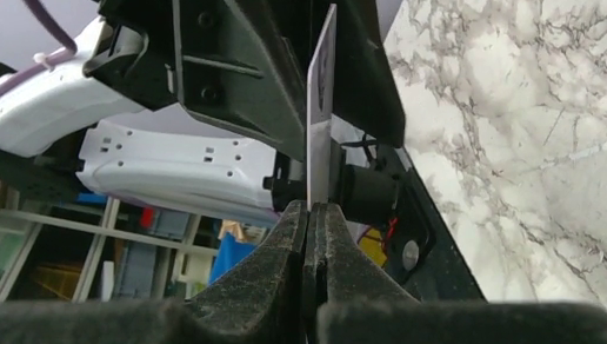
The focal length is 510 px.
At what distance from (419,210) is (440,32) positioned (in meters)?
0.21

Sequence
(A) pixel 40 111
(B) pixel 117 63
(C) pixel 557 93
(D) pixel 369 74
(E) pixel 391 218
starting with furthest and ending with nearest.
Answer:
(E) pixel 391 218, (A) pixel 40 111, (C) pixel 557 93, (B) pixel 117 63, (D) pixel 369 74

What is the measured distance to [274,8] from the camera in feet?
0.71

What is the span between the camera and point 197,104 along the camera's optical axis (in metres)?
0.21

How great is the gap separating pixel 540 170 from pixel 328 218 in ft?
0.98

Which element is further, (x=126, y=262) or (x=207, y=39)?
(x=126, y=262)

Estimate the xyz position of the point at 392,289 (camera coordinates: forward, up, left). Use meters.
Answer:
(0.083, -0.019, -0.015)

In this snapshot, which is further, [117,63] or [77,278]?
[77,278]

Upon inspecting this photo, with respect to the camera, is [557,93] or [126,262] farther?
[126,262]

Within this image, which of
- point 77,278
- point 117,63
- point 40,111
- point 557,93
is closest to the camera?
point 117,63

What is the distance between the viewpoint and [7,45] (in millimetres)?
741

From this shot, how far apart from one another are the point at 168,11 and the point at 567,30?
0.947 ft

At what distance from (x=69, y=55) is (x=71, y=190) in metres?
0.18

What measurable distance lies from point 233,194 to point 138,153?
0.10m

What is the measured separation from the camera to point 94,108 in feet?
1.31

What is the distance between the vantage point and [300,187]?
498mm

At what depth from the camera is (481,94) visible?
462 mm

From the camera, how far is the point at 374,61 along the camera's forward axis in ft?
0.61

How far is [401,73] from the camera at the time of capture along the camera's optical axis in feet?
2.12

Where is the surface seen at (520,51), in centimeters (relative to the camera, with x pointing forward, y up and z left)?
(42.1, 10.4, -18.7)

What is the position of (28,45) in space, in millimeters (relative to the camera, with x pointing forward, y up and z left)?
(742, 181, 390)

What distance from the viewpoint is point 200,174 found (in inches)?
20.13

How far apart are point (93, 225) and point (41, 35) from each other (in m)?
2.04
